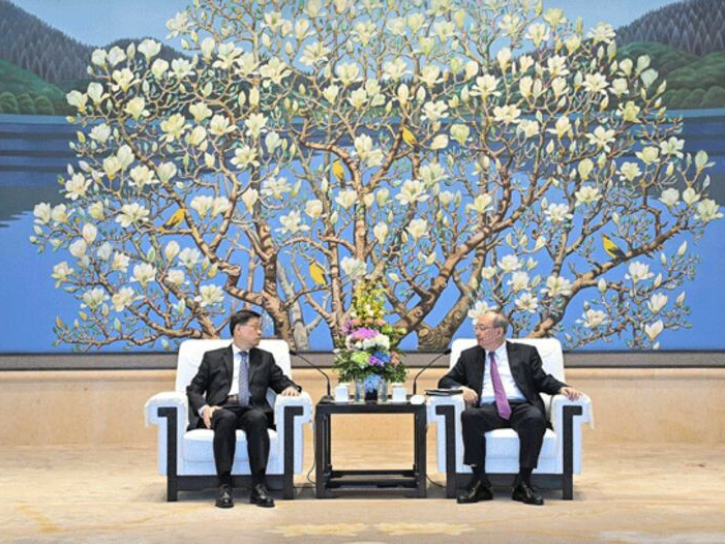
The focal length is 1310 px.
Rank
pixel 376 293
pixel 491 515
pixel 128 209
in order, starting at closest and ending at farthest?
pixel 491 515, pixel 376 293, pixel 128 209

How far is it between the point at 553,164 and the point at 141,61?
3.07 metres

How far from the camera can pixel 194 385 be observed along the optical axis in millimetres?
7454

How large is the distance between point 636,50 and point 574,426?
3458mm

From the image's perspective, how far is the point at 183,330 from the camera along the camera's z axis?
9436 millimetres

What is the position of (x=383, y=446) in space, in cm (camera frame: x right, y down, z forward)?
(15, 123, 926)

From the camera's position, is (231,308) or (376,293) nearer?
(376,293)

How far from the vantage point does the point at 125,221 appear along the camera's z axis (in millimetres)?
9345

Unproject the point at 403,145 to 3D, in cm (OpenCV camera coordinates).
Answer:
(30, -91, 942)

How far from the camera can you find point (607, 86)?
942cm

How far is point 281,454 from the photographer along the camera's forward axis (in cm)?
720

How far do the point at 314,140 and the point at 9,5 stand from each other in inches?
95.5

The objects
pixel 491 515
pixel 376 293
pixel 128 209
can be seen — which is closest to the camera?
pixel 491 515

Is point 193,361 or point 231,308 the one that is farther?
point 231,308

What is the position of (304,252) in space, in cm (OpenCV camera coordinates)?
(-42, -14, 946)

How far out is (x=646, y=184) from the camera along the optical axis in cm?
937

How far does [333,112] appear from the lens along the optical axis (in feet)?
31.1

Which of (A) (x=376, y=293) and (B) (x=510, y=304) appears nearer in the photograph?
(A) (x=376, y=293)

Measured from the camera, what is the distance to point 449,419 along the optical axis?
7.21 m

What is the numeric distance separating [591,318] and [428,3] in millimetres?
2540

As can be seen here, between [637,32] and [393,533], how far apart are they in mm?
4815

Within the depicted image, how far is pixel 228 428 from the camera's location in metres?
7.06

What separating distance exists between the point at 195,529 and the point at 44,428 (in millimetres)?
3432
